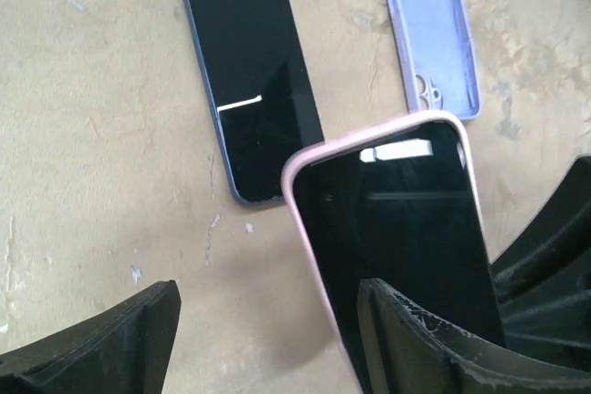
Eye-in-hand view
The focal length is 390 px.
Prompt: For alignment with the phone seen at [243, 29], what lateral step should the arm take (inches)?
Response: left 0.8

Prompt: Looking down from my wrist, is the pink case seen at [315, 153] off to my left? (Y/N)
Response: N

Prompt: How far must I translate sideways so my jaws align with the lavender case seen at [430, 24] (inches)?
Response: right 4.9

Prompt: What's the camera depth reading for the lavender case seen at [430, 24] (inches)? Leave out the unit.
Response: 12.6

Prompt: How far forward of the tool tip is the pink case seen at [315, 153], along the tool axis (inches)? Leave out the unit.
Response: 1.5

